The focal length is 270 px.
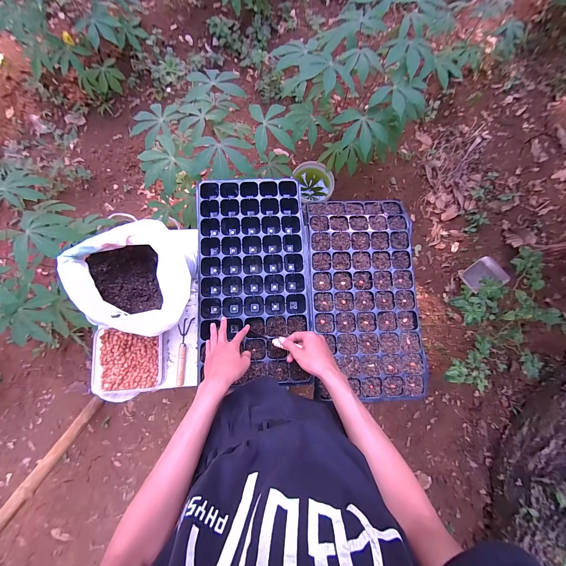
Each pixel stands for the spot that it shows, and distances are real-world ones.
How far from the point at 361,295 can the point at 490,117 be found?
1.671m

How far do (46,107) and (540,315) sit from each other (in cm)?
249.7

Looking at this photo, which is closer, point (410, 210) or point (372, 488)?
point (372, 488)

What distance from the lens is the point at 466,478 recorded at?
1.533 metres

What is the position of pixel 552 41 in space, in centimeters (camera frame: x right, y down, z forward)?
(162.1, -145.5, 159.9)

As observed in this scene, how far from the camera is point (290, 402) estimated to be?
1.616 ft

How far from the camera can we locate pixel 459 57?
1.275 m

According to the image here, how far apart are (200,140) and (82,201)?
989 mm

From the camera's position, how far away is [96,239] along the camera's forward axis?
0.539 meters

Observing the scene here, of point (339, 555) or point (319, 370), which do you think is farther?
point (319, 370)

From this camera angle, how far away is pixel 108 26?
110.3 cm

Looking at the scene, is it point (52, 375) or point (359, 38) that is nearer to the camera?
point (359, 38)

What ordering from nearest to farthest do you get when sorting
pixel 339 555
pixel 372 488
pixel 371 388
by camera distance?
pixel 339 555 < pixel 372 488 < pixel 371 388

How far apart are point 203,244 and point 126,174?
1.079 m

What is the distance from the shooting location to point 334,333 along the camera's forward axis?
65.1 centimetres

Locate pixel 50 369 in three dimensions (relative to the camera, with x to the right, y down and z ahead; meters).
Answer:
(-1.122, 0.416, 1.282)

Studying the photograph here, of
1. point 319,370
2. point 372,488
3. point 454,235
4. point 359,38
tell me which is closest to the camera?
point 372,488

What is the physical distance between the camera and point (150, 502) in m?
0.342

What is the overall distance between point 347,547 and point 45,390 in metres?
1.616

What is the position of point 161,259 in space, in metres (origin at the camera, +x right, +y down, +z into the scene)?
(-0.245, -0.048, 0.536)

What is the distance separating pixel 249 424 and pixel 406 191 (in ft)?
4.990

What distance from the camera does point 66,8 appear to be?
149.0 centimetres

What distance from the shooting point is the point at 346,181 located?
55.97 inches
